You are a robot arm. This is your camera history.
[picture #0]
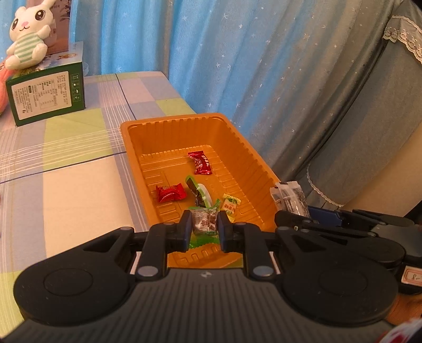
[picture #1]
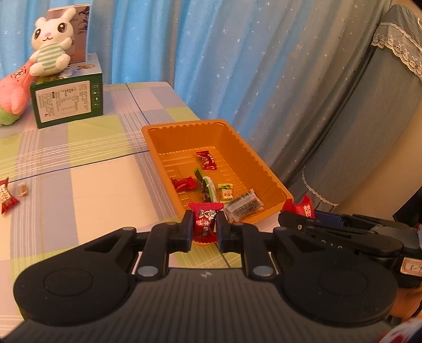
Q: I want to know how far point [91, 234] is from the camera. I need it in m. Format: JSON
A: {"value_m": 0.268}
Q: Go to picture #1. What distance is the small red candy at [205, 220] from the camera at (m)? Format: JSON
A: {"value_m": 0.139}
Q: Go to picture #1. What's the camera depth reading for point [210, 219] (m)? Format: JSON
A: {"value_m": 0.139}
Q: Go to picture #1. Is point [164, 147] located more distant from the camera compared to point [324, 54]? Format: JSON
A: {"value": false}
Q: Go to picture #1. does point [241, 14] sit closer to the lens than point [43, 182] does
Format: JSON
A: {"value": false}
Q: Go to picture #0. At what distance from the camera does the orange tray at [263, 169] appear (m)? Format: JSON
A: {"value_m": 0.324}
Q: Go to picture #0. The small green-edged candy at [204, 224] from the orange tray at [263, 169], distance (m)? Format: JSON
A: {"value_m": 0.214}
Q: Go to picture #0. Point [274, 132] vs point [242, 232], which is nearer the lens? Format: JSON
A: {"value": "point [242, 232]"}
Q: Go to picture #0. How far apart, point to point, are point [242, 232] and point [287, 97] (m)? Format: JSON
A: {"value_m": 0.989}
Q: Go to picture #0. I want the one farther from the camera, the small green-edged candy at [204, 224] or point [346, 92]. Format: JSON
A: {"value": "point [346, 92]"}
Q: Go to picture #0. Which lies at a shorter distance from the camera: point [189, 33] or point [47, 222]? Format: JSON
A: {"value": "point [47, 222]"}
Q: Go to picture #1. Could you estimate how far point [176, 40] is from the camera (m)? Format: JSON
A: {"value_m": 0.617}
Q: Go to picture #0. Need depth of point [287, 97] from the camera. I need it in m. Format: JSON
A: {"value_m": 0.914}
